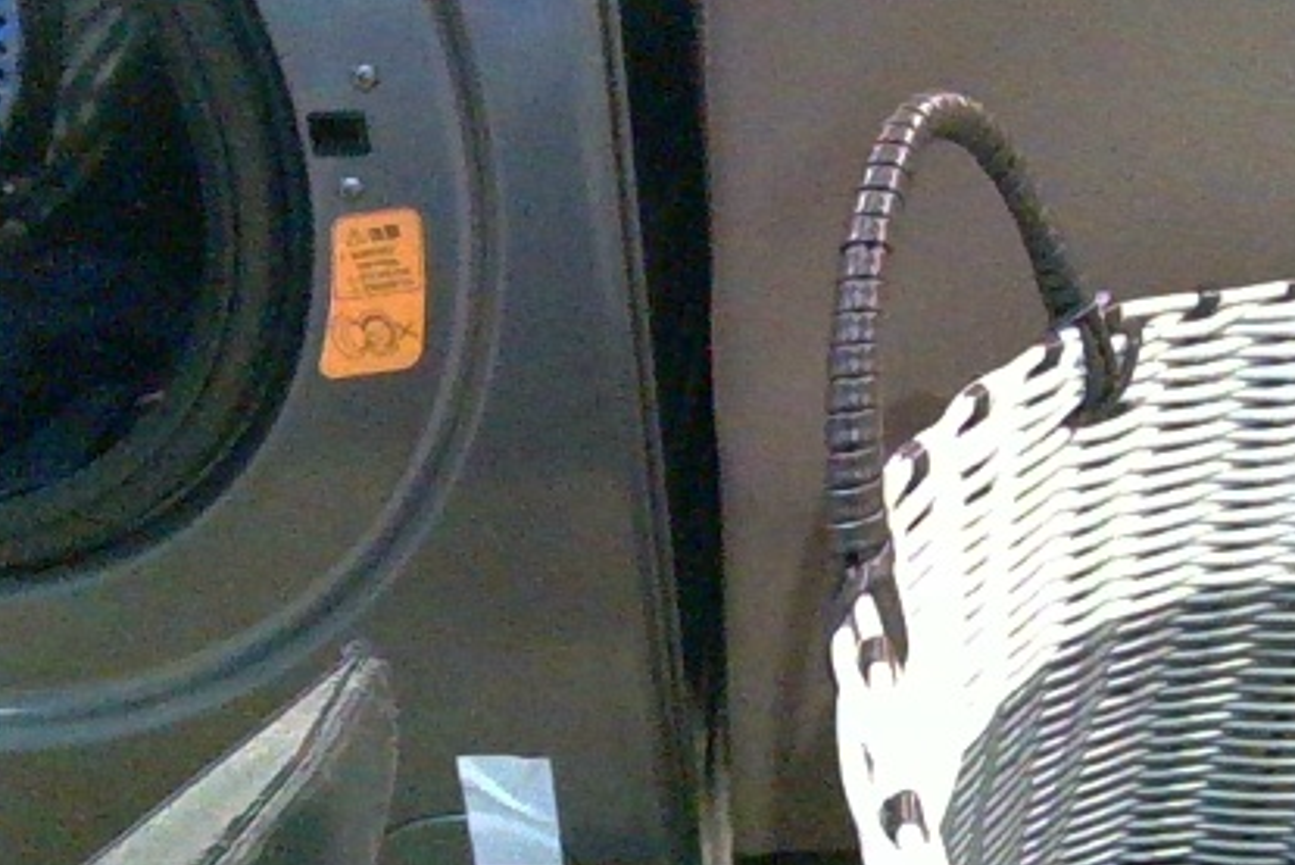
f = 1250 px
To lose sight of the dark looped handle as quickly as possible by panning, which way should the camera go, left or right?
Left
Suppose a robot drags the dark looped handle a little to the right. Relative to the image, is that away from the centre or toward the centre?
Away from the centre
